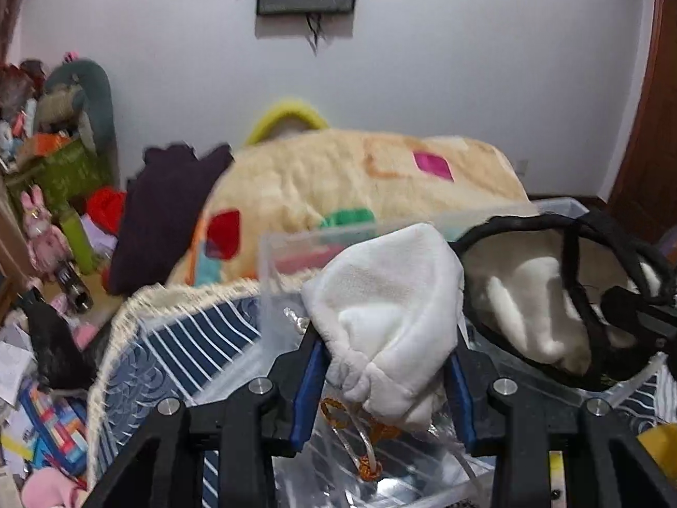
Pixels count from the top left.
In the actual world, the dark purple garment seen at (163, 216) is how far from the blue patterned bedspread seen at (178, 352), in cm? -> Best guess: 41.4 cm.
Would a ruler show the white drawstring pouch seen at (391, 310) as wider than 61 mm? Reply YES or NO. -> NO.
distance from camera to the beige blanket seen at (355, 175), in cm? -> 59.4 cm, roughly.
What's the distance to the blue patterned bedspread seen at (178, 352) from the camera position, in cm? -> That's 18.6 cm.
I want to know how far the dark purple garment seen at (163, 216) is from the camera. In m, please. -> About 0.480 m from the camera.
